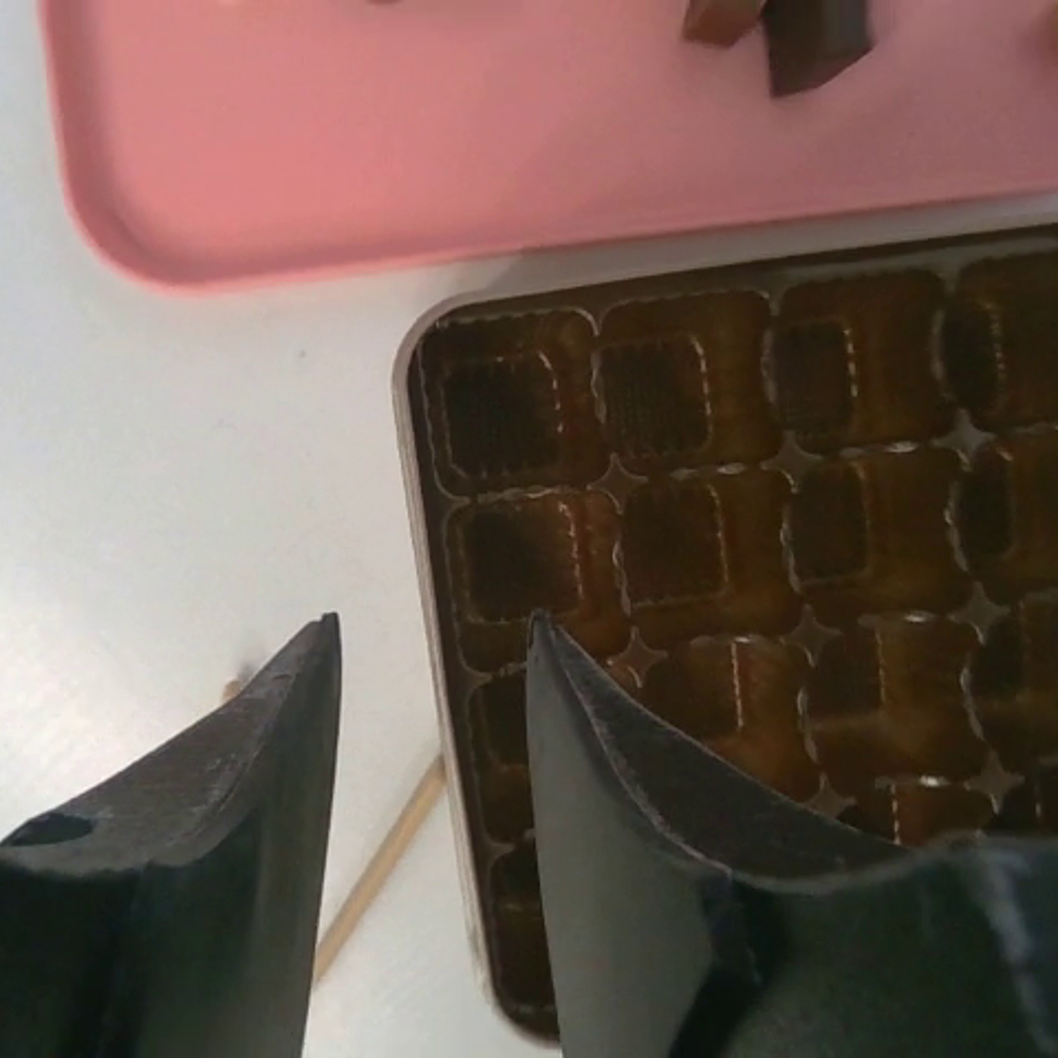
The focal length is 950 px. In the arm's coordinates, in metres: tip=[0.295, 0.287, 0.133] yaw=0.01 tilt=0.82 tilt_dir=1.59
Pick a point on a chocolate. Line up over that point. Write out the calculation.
Chocolate: at (827, 49)
Where the gripper would land: (435, 580)
Gap right in the image ≈ 0.101 m
Gap up in the image ≈ 0.134 m
Image right, in the arm's axes = (cos(yaw), sin(yaw)) = (cos(0.01), sin(0.01)) = (1.000, 0.010)
Image up, in the arm's axes = (-sin(yaw), cos(yaw)) = (-0.010, 1.000)
Move = gap right · image right + gap up · image up = 0.101 · (1.000, 0.010) + 0.134 · (-0.010, 1.000) = (0.100, 0.135) m
Target = tip + move = (0.295, 0.287) + (0.100, 0.135) = (0.395, 0.422) m
Distance to move = √(0.100² + 0.135²) = 0.168 m
Lined up to begin with (within 0.02 m)? 0.168 ≥ 0.02, so no
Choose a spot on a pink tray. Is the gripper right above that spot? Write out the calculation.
Pink tray: at (307, 137)
Where the gripper would land: (435, 580)
Gap right in the image ≈ -0.036 m
Gap up in the image ≈ 0.115 m
Image right, in the arm's axes = (cos(yaw), sin(yaw)) = (cos(0.01), sin(0.01)) = (1.000, 0.010)
Image up, in the arm's axes = (-sin(yaw), cos(yaw)) = (-0.010, 1.000)
Move = gap right · image right + gap up · image up = -0.036 · (1.000, 0.010) + 0.115 · (-0.010, 1.000) = (-0.037, 0.115) m
Target = tip + move = (0.295, 0.287) + (-0.037, 0.115) = (0.258, 0.402) m
Distance to move = √((-0.037)² + 0.115²) = 0.121 m
Lined up (within 0.02 m)? 0.121 ≥ 0.02, so no
